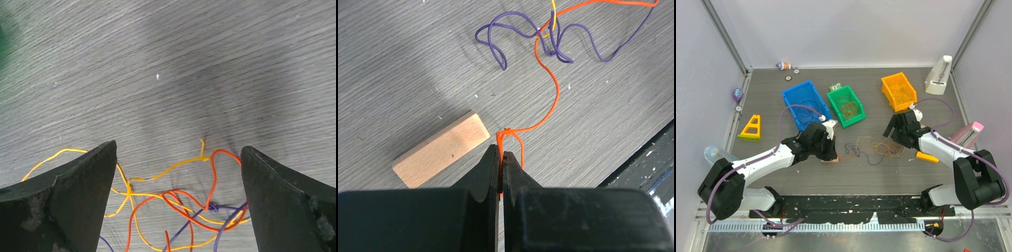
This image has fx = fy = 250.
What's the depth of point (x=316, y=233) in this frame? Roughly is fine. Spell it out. Seven centimetres.
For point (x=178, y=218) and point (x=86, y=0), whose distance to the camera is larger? Point (x=178, y=218).
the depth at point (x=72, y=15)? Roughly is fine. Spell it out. Eighteen centimetres.
